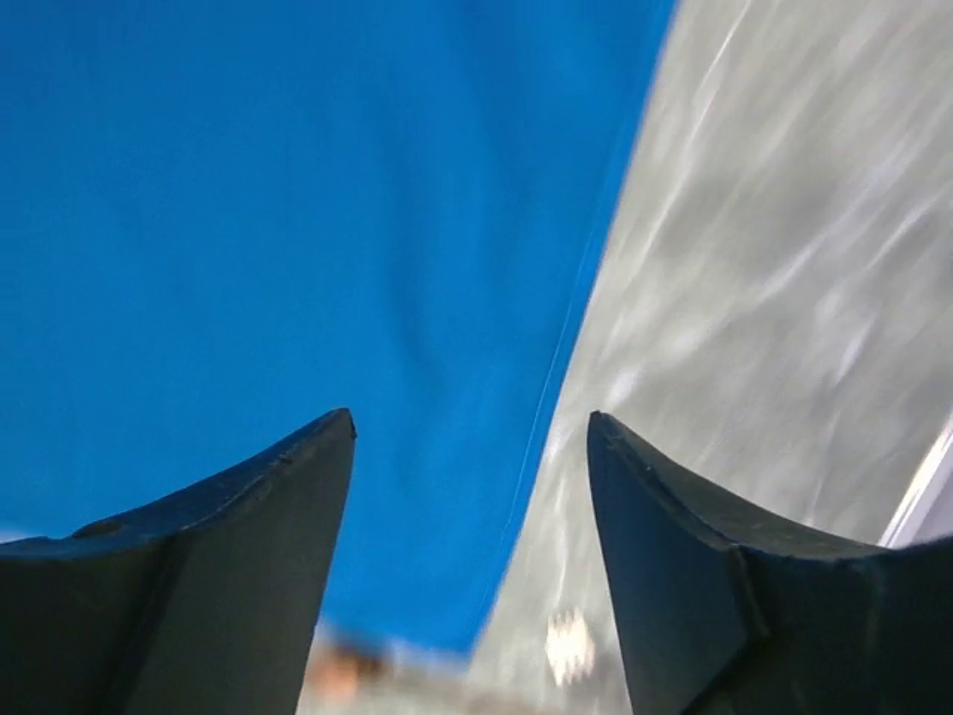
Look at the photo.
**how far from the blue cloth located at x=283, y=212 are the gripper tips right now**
0.176 m

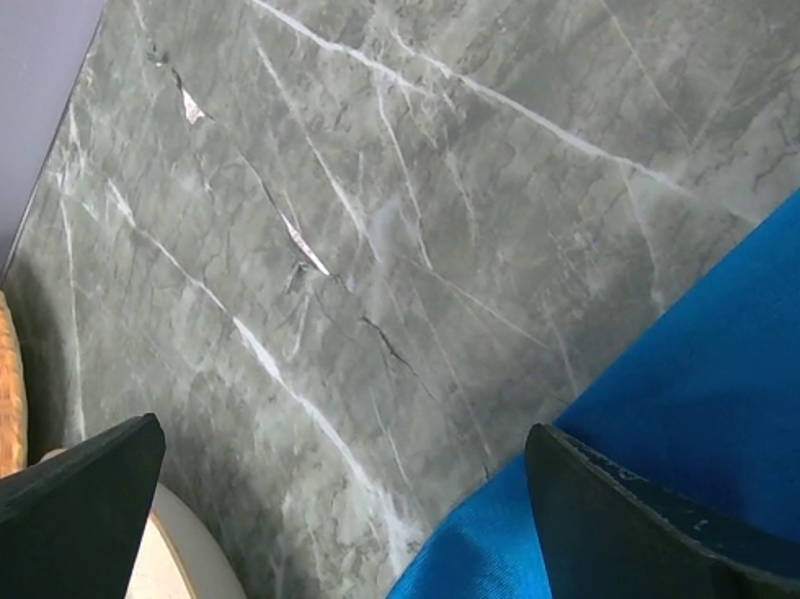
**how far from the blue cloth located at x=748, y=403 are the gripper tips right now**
0.085 m

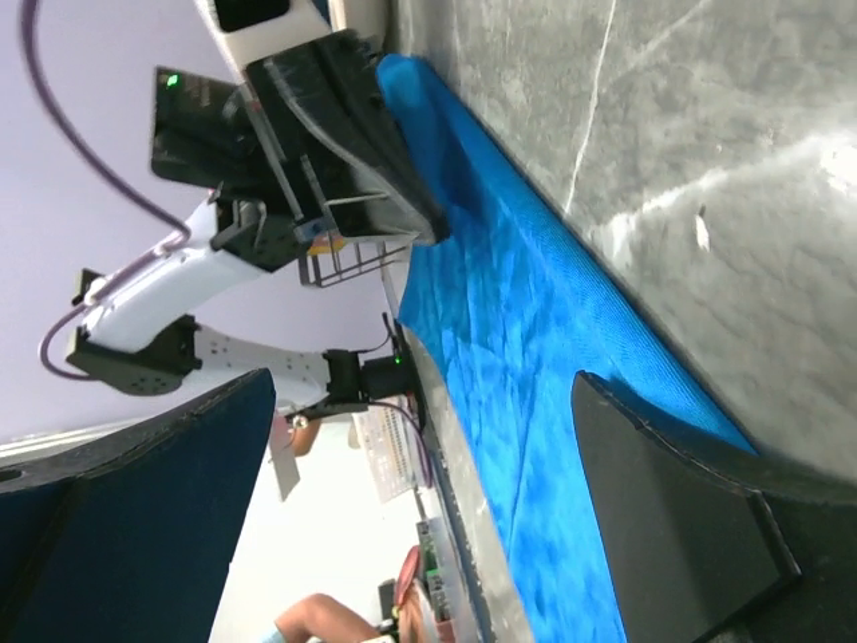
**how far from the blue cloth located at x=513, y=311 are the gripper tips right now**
0.081 m

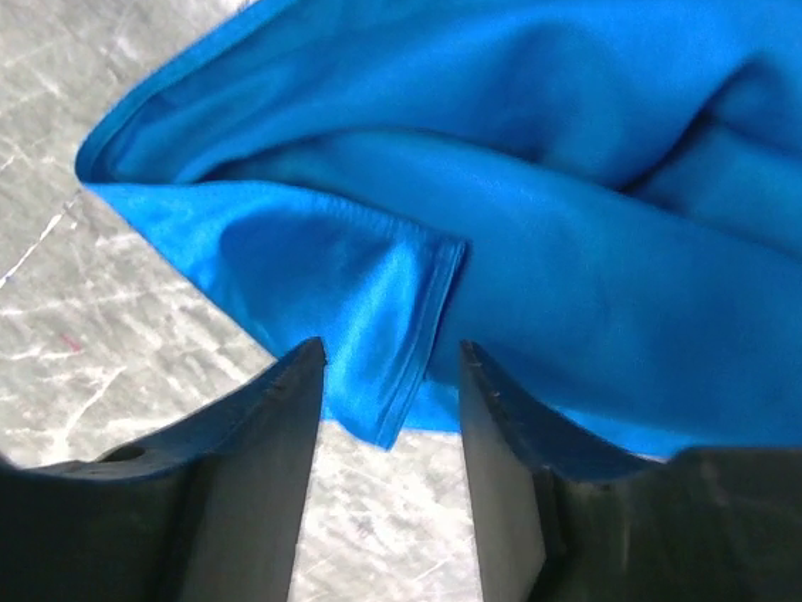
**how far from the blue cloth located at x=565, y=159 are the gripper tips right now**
0.074 m

